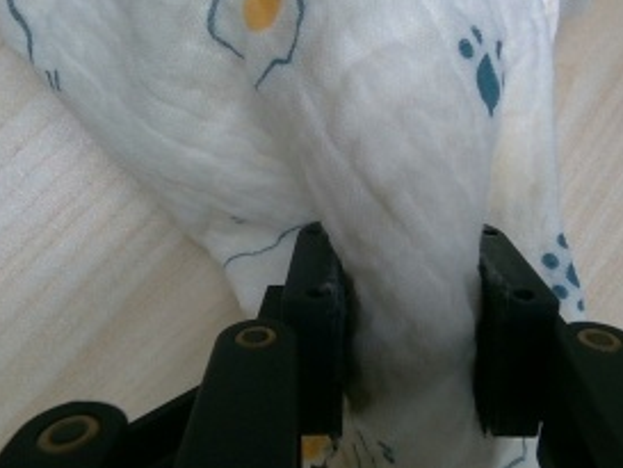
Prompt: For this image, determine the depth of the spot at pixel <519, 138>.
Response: 10.1 cm.

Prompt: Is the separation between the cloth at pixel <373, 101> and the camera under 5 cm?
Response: No.

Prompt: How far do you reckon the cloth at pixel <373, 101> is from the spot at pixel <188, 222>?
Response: 5.8 cm.

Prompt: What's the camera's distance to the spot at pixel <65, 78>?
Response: 9.8 cm.

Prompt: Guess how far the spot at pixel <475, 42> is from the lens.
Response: 7.7 cm.

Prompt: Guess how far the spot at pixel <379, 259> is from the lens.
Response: 7.9 cm.

